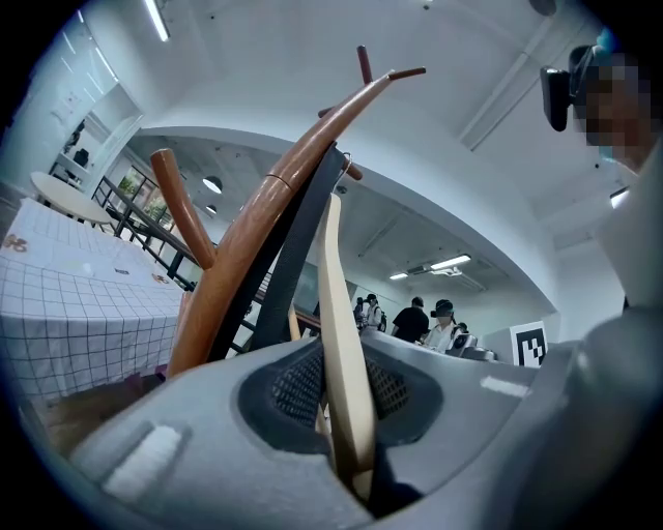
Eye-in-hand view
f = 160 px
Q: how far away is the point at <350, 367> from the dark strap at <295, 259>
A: 10cm.
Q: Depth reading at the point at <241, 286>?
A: 12cm.
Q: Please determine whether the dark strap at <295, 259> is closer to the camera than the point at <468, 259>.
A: Yep.
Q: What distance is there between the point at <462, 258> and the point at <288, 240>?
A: 372cm.
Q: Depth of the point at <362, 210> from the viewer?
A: 340cm.
